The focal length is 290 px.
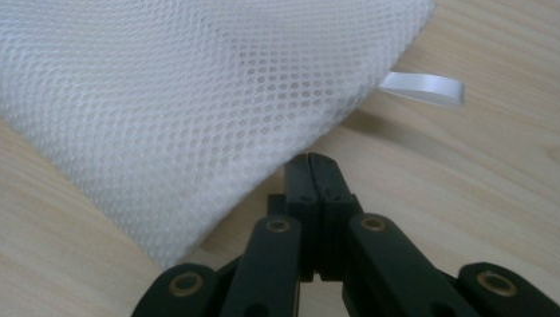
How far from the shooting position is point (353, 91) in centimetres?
10.0

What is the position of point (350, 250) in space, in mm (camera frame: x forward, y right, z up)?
(69, 17, -22)

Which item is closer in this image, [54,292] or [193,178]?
[193,178]

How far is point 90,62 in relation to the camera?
11.7cm

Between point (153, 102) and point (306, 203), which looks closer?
point (306, 203)

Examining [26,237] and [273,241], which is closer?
[273,241]

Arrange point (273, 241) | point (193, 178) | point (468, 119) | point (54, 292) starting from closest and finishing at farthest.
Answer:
1. point (273, 241)
2. point (193, 178)
3. point (54, 292)
4. point (468, 119)

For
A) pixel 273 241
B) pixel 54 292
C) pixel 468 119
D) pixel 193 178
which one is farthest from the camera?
pixel 468 119

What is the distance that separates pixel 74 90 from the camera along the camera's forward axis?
0.349 feet

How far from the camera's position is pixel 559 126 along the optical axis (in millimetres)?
150

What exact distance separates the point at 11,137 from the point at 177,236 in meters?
0.111

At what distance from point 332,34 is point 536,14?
13.5cm

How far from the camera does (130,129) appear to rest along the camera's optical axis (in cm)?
9.7

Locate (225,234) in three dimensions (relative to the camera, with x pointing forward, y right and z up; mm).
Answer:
(129, -24, -34)

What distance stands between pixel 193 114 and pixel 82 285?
8.9 cm

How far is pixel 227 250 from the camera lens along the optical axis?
0.129 m

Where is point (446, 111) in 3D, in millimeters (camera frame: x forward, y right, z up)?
(152, 87, 25)

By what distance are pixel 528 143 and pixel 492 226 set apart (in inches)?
1.92

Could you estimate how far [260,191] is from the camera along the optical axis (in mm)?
126

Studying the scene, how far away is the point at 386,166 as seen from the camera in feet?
0.464

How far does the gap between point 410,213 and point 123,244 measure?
13.1 centimetres

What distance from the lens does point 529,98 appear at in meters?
0.154

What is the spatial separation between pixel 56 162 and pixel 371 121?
0.466ft
